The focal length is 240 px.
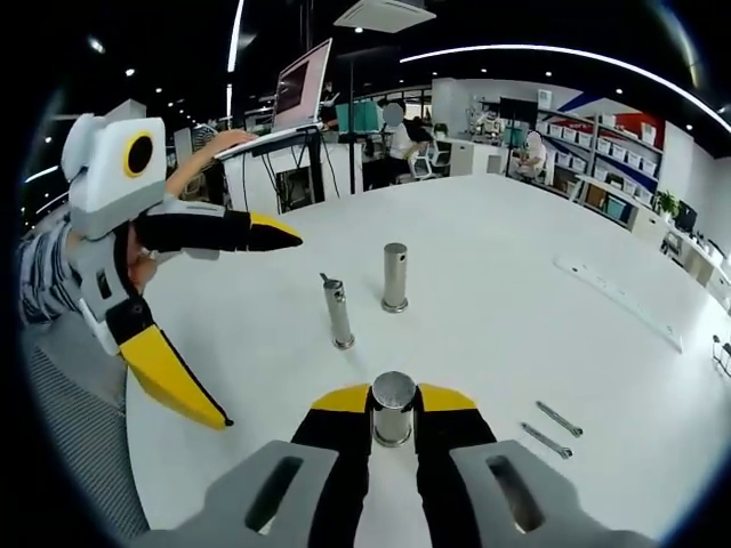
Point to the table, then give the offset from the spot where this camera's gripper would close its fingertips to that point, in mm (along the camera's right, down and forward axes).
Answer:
(491, 228), offset (195, -152, 268)

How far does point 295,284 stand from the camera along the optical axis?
26.6 cm

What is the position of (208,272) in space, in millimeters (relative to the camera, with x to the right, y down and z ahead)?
(-252, -10, 290)

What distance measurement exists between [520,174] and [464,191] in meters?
3.780

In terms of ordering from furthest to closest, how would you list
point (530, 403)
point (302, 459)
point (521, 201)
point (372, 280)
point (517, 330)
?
1. point (521, 201)
2. point (372, 280)
3. point (517, 330)
4. point (530, 403)
5. point (302, 459)

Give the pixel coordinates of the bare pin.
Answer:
(396, 277)

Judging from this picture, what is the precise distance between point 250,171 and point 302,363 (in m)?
1.821

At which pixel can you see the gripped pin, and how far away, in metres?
(394, 414), 0.099 metres

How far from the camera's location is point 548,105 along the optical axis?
311.2cm

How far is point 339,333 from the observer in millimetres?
186

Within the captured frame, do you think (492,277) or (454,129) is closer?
(492,277)

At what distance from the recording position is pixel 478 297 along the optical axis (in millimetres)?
246

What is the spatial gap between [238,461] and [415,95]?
6.492m

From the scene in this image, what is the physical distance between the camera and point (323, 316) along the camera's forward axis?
0.739 feet

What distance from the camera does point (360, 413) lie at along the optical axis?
3.17 inches

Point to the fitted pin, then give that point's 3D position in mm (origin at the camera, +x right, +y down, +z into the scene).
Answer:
(337, 312), at (-31, 24, 172)

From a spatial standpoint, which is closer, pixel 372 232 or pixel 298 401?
pixel 298 401

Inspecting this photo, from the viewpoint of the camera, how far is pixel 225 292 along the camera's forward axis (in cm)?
25.3

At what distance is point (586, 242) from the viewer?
37.6 centimetres

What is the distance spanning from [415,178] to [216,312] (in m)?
2.359

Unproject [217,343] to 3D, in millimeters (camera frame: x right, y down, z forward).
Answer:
(-158, 62, 190)
